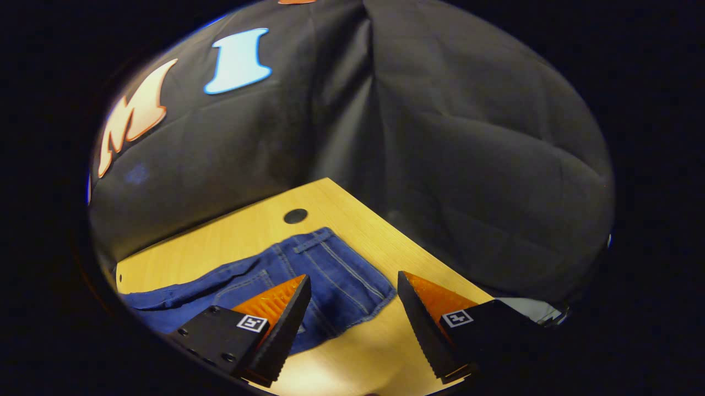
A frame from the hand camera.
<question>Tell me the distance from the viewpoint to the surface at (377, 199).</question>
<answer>About 71.7cm from the camera.</answer>
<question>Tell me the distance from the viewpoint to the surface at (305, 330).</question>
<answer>About 13.7cm from the camera.</answer>
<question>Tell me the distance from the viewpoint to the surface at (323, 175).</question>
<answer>About 53.5cm from the camera.</answer>
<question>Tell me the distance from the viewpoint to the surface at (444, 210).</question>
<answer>About 54.9cm from the camera.</answer>
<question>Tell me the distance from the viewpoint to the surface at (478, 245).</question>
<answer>About 46.9cm from the camera.</answer>
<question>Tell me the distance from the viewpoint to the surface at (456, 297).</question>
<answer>About 8.5cm from the camera.</answer>
